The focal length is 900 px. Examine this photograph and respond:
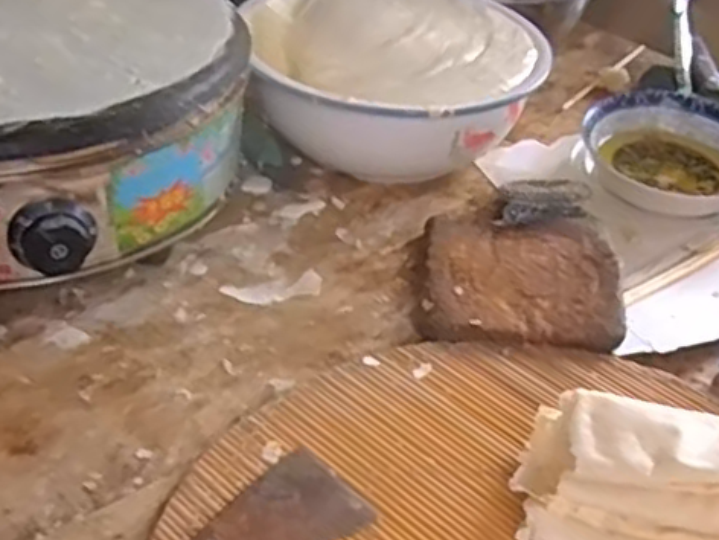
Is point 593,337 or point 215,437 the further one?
point 593,337

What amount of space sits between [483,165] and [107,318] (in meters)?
0.383

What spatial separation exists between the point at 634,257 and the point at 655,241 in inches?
1.47

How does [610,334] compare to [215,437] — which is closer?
[215,437]

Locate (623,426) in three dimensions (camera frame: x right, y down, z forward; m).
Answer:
(0.150, 0.089, 0.505)

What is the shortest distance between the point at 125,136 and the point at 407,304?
0.788ft

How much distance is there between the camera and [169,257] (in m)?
0.715

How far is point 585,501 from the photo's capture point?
0.494 m

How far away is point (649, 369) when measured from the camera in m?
0.635

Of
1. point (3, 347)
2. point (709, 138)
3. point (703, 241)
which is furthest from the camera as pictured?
point (709, 138)

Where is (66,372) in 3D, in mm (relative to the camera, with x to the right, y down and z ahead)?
(-193, 68, 611)

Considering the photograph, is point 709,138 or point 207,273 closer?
point 207,273

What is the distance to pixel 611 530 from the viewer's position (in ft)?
1.616

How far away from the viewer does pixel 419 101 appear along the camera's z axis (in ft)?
2.402

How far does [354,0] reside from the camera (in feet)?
2.805

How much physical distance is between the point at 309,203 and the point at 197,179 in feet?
0.425

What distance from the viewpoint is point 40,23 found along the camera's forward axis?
66.8cm

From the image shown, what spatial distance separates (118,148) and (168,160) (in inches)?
1.81

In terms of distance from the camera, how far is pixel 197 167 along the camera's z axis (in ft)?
2.242

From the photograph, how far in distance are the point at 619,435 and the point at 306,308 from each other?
267mm

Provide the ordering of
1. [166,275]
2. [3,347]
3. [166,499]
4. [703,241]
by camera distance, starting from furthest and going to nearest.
[703,241] → [166,275] → [3,347] → [166,499]

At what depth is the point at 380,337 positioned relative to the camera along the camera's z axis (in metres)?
0.663

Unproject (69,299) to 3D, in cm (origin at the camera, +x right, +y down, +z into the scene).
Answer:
(-20.9, 2.2, 66.9)
